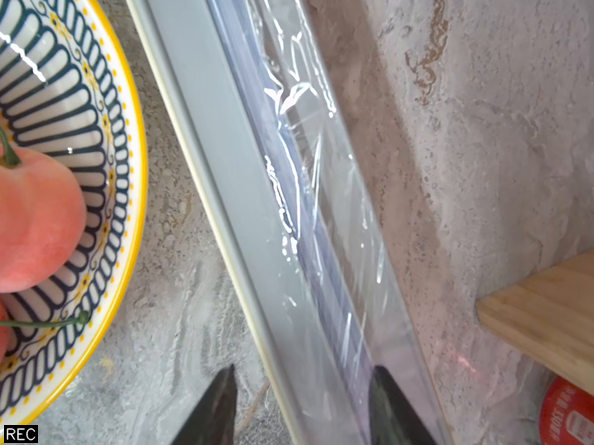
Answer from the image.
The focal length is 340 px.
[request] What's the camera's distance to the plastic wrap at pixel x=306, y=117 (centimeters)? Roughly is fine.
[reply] 10
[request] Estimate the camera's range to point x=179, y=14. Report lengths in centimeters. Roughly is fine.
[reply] 10
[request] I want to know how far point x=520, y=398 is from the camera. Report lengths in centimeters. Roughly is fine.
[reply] 20
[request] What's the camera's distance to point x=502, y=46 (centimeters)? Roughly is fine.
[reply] 18
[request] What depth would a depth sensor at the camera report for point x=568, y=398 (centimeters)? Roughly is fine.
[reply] 18
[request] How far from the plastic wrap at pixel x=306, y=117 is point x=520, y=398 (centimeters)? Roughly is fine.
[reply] 20
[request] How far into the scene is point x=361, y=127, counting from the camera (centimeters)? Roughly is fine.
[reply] 17
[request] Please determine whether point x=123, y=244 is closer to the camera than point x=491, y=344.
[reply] yes
